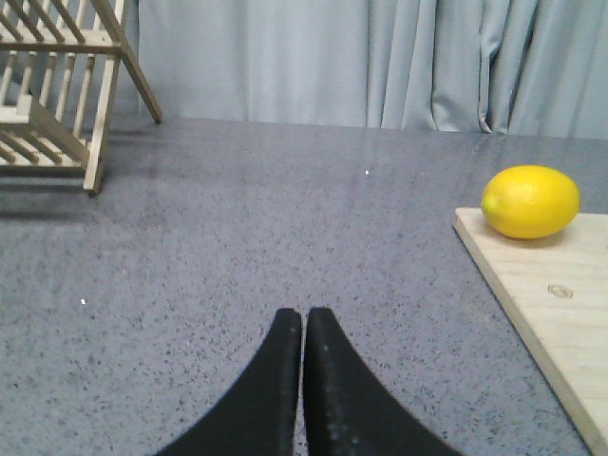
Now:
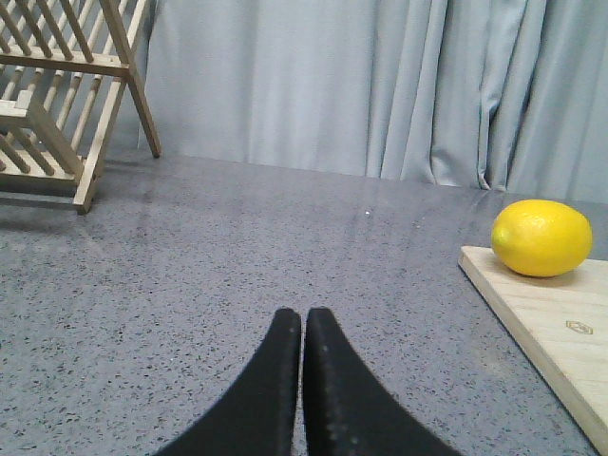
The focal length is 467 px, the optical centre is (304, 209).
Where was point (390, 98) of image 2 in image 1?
[388, 46]
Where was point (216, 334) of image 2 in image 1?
[225, 316]
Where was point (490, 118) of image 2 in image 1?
[491, 61]
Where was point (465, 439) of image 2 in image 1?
[449, 404]
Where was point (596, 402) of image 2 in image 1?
[566, 367]
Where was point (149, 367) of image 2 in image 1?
[168, 352]
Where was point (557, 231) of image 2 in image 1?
[544, 197]
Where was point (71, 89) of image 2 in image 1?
[67, 70]
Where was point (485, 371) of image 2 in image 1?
[471, 337]
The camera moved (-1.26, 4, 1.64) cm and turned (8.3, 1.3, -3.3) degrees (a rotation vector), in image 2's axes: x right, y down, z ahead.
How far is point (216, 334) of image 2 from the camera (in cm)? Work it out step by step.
Same point in image 1: (225, 316)
Lens distortion: small
With the camera's turn undone = (225, 316) rotated by (-8.3, -1.3, 3.3) degrees = (202, 385)
Disparity in y = 385 − 334 = 51 px
Pixels from centre = 385 − 209 = 176 px
Depth = (focal length × move down − pixels from centre × move ahead) / disparity = (467 × 4 − 176 × 1.64) / 51 = (1868 − 288.64) / 51 = 1579.36 / 51 = 31.0 cm
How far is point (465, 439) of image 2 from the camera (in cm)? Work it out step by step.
Same point in image 1: (449, 404)
Lens distortion: small
With the camera's turn undone = (449, 404) rotated by (-8.3, -1.3, 3.3) degrees = (434, 496)
Disparity in y = 496 − 439 = 57 px
Pixels from centre = 496 − 209 = 287 px
Depth = (focal length × move down − pixels from centre × move ahead) / disparity = (467 × 4 − 287 × 1.64) / 57 = (1868 − 470.68) / 57 = 1397.32 / 57 = 24.5 cm
